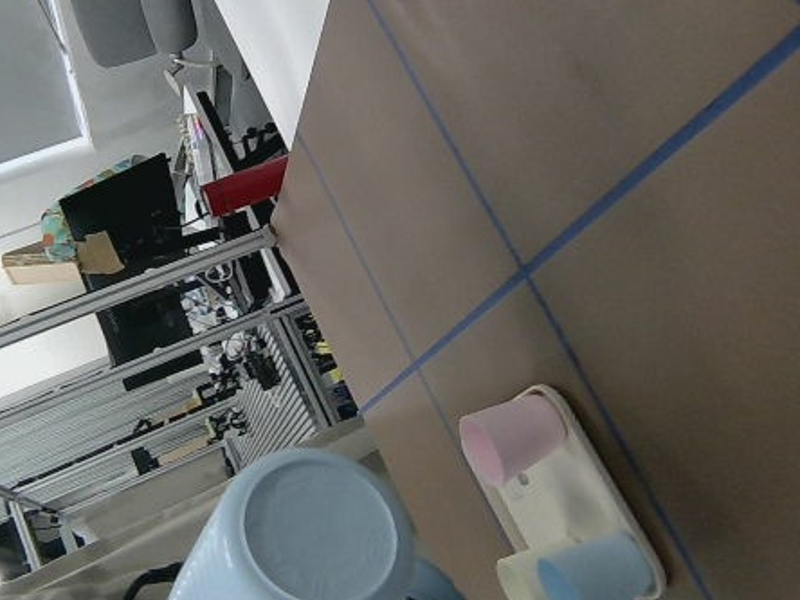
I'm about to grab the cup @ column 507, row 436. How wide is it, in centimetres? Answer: 6.4 centimetres, roughly.
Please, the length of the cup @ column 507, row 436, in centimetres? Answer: It comes to about 10.4 centimetres.
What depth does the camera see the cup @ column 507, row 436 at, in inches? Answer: Estimated at 31.5 inches.
